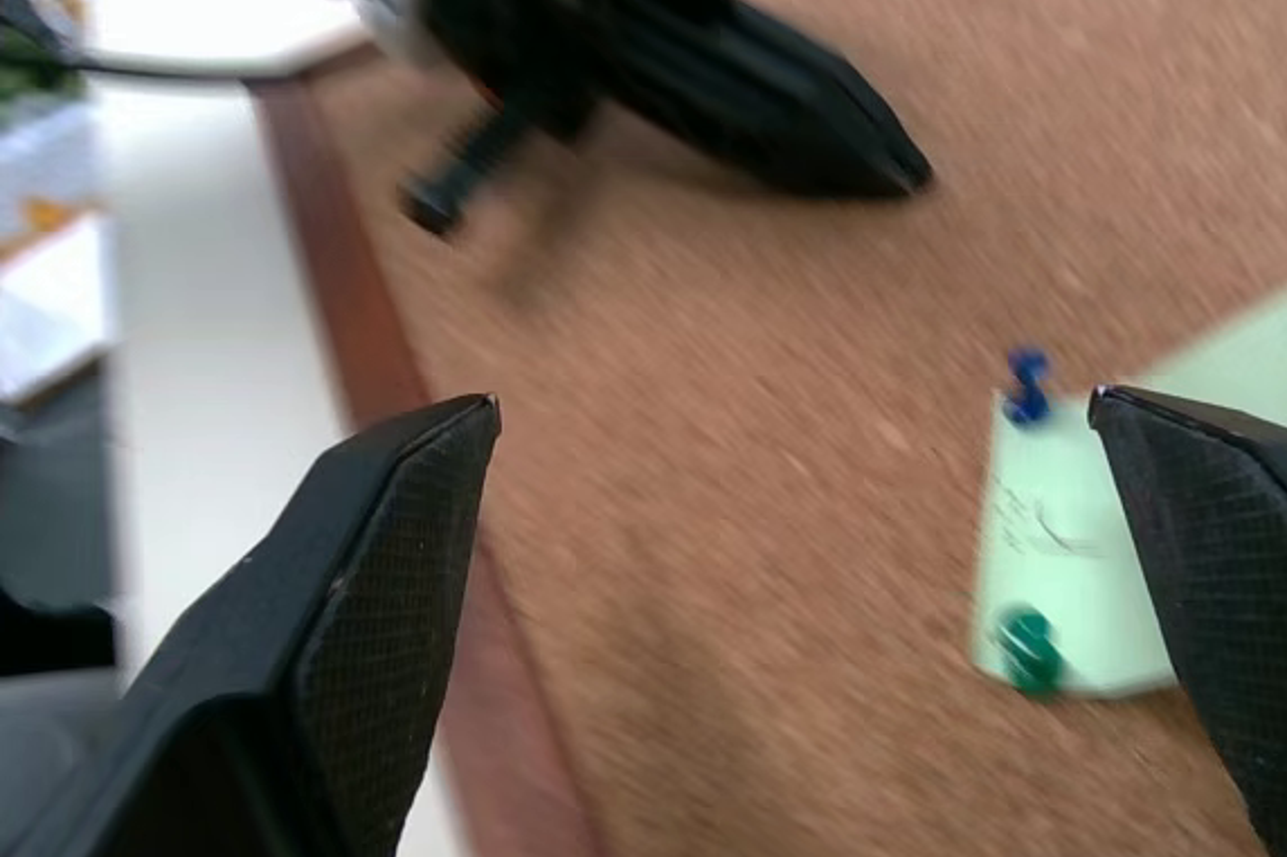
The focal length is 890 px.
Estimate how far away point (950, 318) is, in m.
0.169
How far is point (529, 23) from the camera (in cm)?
18.1
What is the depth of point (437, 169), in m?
0.175
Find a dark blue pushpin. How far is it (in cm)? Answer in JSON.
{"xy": [1027, 406], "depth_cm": 14.9}
